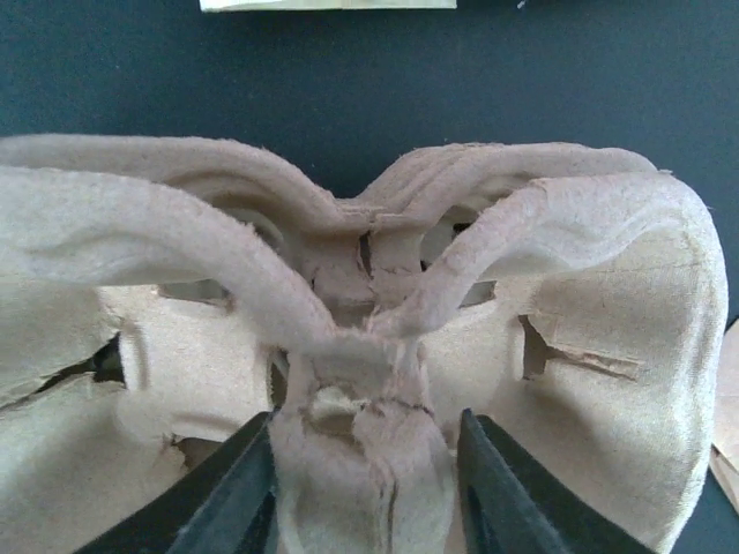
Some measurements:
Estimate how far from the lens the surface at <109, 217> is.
6.7 cm
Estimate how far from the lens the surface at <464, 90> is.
20.1 cm
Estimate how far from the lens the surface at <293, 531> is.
7.9 cm
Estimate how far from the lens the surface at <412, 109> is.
19.5 cm
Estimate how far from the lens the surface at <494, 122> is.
20.9 cm
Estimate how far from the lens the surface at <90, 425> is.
11.8 cm
